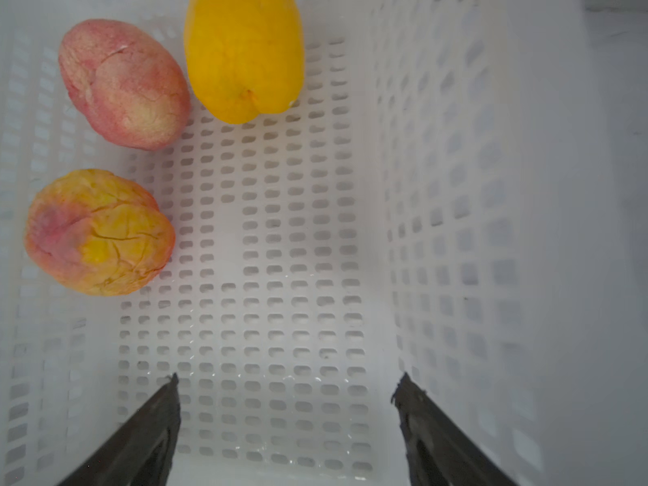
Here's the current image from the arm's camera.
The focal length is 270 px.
The tool-frame vertical offset from the gripper line to the yellow fruit at pixel (241, 36) comes out to 4.4 inches up.
Seen from the wrist camera, the yellow fruit at pixel (241, 36) is offset from the fingertips by 1.0 inches left.
Along the tool axis, the yellow fruit at pixel (241, 36) sits beyond the tool tip by 3.8 inches.
